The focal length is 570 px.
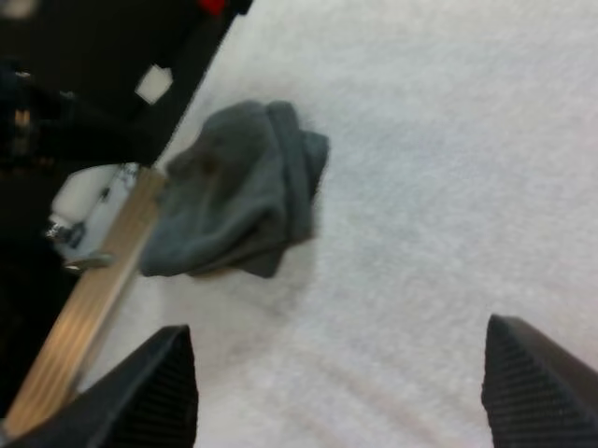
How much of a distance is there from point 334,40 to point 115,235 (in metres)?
0.35

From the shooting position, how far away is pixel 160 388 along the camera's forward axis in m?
0.10

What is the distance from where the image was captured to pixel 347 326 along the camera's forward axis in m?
0.46

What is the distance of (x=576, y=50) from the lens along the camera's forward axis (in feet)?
1.45

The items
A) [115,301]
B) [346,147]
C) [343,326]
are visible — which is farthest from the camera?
[115,301]

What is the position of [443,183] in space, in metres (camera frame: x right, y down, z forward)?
(0.112, -0.040, 0.464)

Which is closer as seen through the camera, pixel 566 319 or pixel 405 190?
pixel 566 319

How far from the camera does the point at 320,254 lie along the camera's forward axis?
50.8 centimetres

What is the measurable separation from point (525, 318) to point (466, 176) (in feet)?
0.41

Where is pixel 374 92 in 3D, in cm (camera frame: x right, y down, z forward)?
(6.6, -13.5, 54.8)

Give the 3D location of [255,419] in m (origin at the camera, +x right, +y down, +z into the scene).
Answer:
(-0.042, 0.157, 0.480)

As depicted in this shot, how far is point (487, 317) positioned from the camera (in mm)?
400

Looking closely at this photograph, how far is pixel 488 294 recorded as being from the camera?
0.41 metres

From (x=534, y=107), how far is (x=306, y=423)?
0.30 m

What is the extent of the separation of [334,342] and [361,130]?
0.20 m

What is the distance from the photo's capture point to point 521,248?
0.41 metres

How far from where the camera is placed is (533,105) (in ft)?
1.46

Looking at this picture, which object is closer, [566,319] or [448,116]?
[566,319]

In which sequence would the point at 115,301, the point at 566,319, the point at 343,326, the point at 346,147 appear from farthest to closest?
1. the point at 115,301
2. the point at 346,147
3. the point at 343,326
4. the point at 566,319

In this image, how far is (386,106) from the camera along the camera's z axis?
0.53 m

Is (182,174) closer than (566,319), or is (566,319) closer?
(566,319)

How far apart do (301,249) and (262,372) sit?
11.5cm

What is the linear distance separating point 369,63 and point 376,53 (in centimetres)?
1.1
